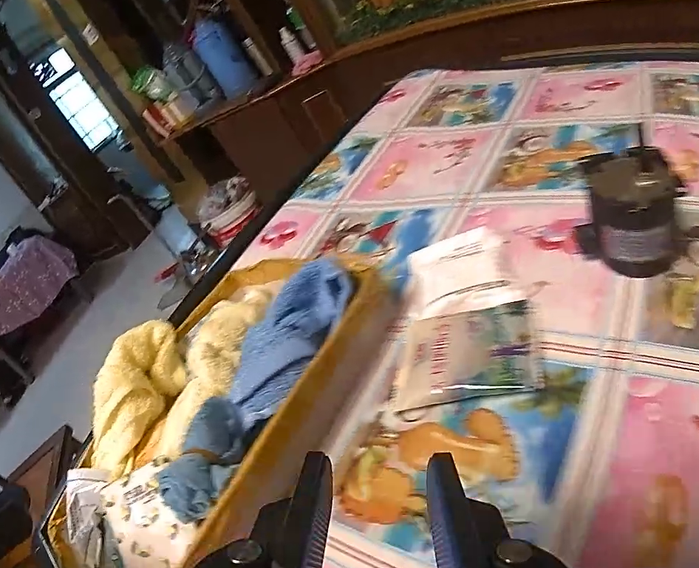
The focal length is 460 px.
**I'm checking: the blue towel at 281,350 further than 0.1 m from the camera? Return a boolean. Don't guess: give 'can't see it' if it isn't shown.**
true

**For this image, determine the depth of point 333,29. Give it in meters.**
1.38

**If I'm looking through this camera, how far away is point 36,261, in meters?**
2.94

**Find the distance between the tray at 295,424 and the camera. Give it in meters. Don't guess: give 'can't see it' if it isn't shown.**
0.24

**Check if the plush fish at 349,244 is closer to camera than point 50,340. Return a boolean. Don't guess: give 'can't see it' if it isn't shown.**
can't see it

**Point to a black cylinder. Don't guess: give 'can't see it' if it isn't shown.**
635,224

